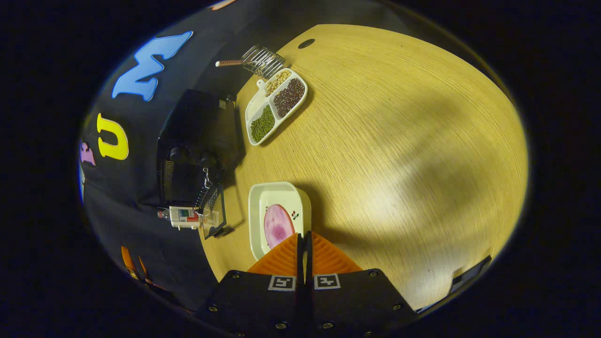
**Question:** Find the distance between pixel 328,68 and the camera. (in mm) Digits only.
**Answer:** 188

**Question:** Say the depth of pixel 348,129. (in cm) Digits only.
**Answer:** 16.0

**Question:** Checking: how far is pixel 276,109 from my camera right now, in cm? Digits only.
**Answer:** 23.5

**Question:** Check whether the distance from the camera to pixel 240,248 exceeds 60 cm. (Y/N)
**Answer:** N

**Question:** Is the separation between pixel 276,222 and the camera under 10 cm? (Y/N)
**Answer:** N

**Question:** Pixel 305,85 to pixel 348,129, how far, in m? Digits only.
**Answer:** 0.108

